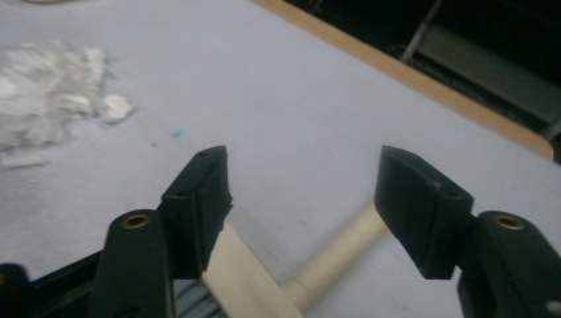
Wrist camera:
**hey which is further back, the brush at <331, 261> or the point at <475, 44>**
point at <475, 44>

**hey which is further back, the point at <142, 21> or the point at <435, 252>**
point at <142, 21>

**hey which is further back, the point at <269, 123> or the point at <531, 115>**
point at <531, 115>

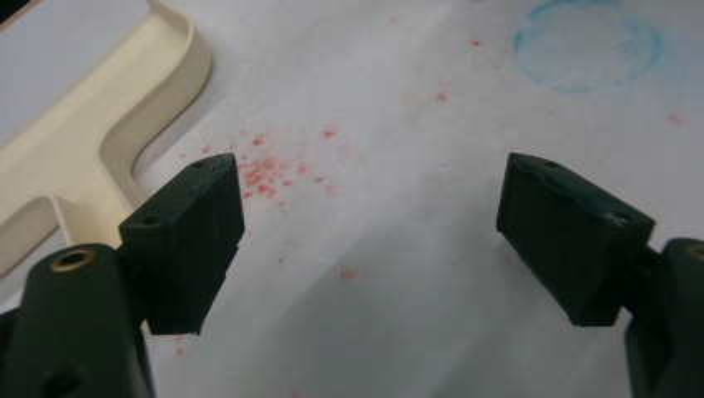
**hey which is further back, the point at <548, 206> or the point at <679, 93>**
point at <679, 93>

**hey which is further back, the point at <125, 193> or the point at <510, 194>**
point at <125, 193>

